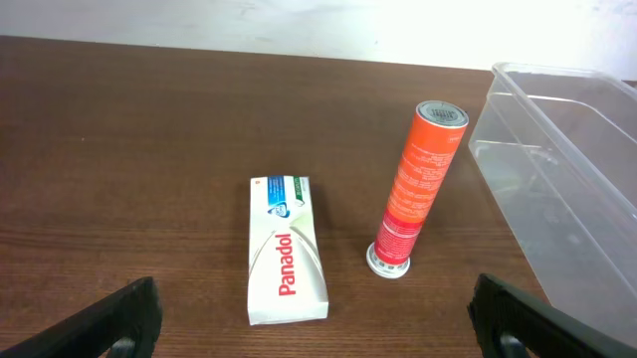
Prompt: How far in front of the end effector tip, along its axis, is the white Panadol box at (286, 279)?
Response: 9 cm

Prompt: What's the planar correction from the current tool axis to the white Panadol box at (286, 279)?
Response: 2 cm to the left; 8 cm down

